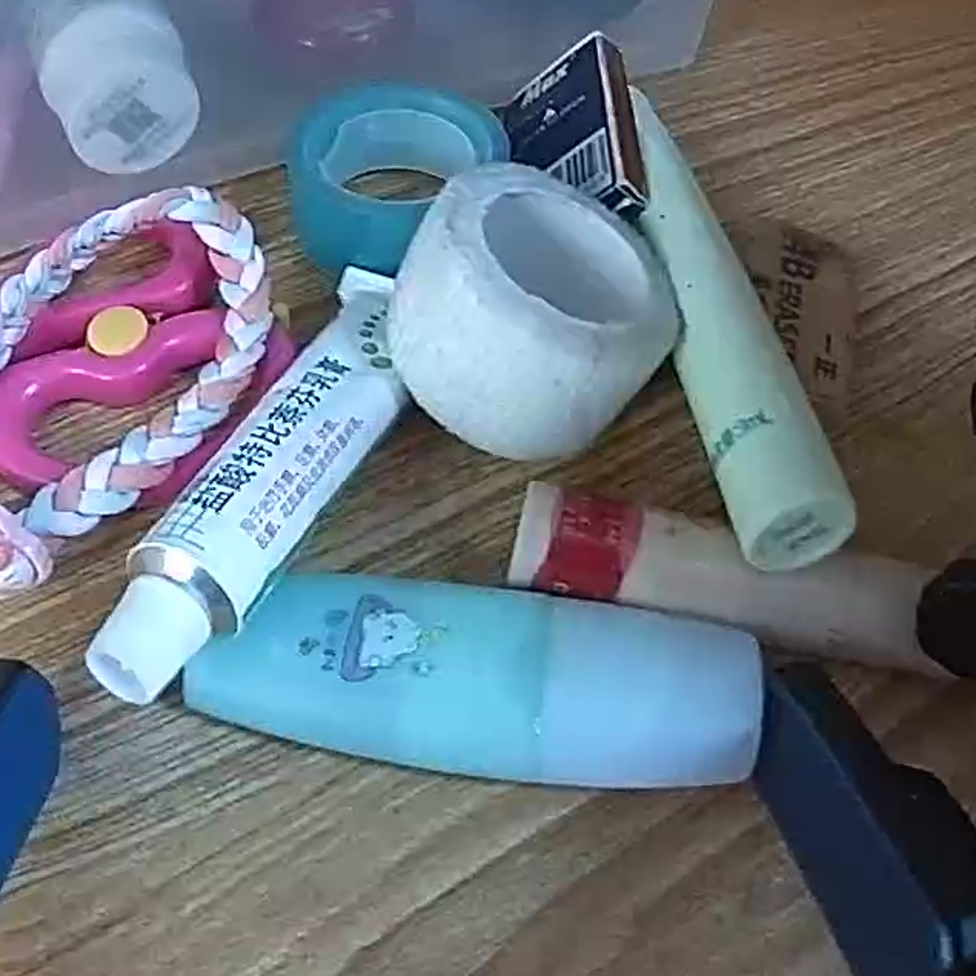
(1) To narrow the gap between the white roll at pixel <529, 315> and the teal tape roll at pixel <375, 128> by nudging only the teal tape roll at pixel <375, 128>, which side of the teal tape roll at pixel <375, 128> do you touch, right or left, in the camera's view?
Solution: left
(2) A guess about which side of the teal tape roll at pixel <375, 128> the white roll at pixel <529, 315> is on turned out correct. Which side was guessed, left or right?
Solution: right
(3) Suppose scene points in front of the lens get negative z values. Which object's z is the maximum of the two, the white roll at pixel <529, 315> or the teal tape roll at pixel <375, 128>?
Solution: the white roll
